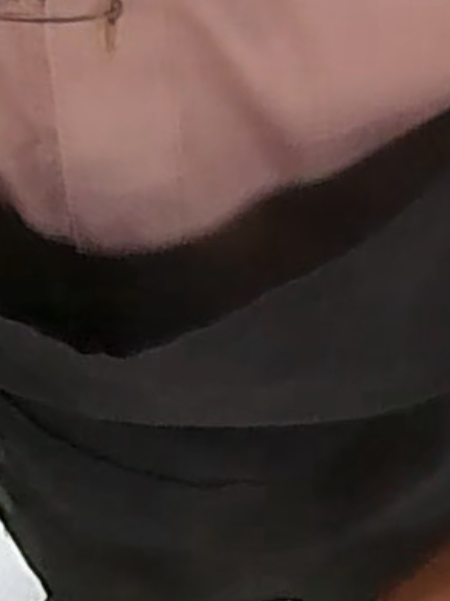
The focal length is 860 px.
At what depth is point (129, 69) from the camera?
205mm

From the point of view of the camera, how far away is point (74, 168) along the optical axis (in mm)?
218

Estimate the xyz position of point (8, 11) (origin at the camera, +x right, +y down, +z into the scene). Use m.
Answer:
(-0.049, -0.066, 0.205)

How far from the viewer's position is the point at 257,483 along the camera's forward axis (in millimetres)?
373

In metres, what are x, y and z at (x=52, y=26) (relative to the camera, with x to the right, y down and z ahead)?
(-0.038, -0.062, 0.200)

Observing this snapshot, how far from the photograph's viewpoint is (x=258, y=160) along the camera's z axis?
0.22 m

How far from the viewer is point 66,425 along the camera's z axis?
391mm

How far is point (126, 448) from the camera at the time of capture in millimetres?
382

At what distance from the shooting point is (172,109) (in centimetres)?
21.1

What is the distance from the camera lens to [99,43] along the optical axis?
0.663 ft

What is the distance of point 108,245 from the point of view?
231 mm

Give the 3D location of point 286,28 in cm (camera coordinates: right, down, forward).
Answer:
(1.4, -6.2, 19.4)
